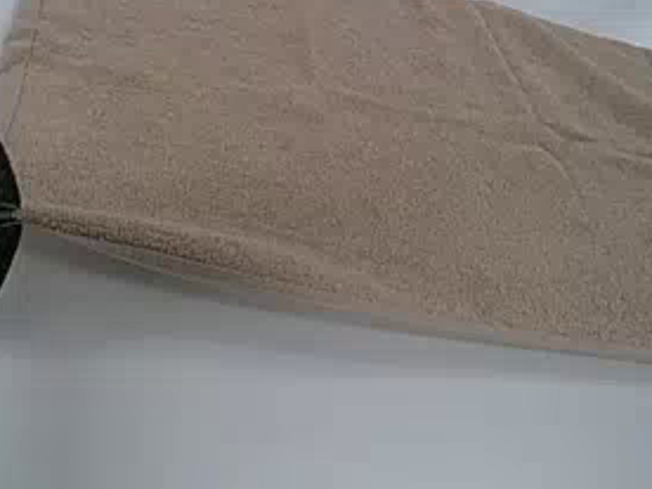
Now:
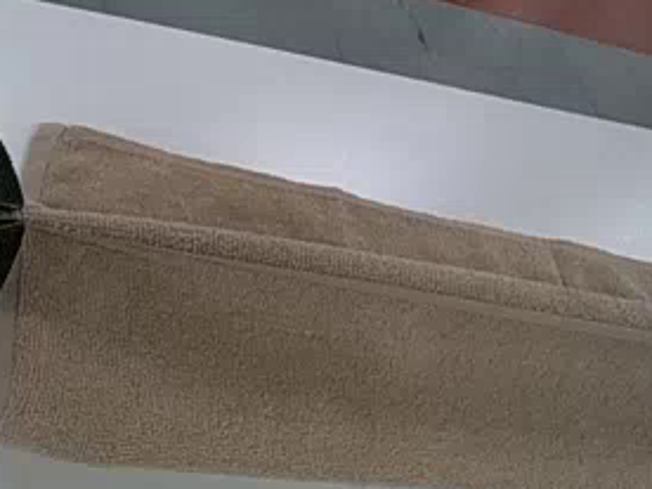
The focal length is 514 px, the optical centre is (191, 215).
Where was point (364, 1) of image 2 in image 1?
out of view
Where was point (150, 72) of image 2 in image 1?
out of view
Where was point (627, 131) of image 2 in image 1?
out of view
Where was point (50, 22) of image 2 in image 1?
out of view
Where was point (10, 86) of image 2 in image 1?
out of view
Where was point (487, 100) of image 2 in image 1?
out of view
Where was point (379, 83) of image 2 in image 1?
out of view
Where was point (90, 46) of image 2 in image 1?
out of view
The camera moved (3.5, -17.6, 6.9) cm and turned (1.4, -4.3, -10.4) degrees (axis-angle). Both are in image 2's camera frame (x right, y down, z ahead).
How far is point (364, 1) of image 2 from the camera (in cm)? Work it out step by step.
In image 1: out of view, so can't triangulate
Estimated depth ≈ 203.4 cm
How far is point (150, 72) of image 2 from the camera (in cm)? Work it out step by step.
In image 1: out of view, so can't triangulate
Estimated depth ≈ 36.6 cm
